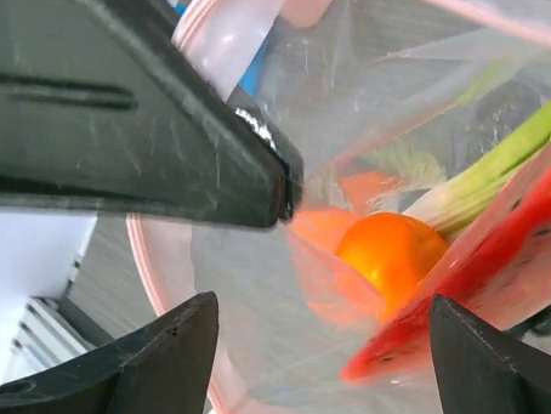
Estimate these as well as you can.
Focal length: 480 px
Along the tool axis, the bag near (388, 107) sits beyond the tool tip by 305 mm.
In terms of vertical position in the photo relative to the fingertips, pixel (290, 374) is further down.
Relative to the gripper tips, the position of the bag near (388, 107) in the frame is higher.
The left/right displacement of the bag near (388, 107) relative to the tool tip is 57 mm right.
